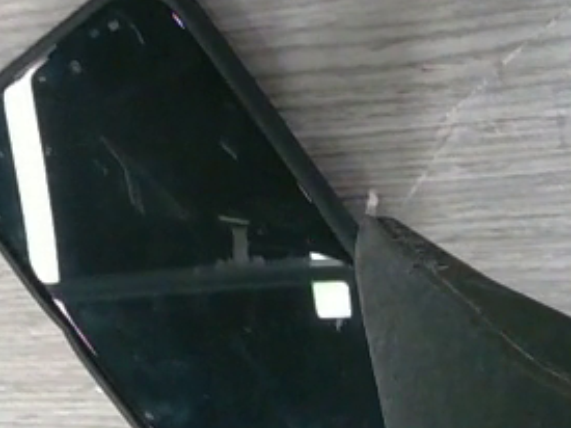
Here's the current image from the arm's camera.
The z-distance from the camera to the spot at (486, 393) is 9.6 cm.
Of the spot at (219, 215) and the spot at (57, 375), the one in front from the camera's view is the spot at (219, 215).
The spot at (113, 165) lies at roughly 18.9 cm from the camera.
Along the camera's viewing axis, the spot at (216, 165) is 18.6 cm out.
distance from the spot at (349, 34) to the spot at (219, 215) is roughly 5.1 cm
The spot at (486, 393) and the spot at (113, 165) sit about 11.6 cm from each other.
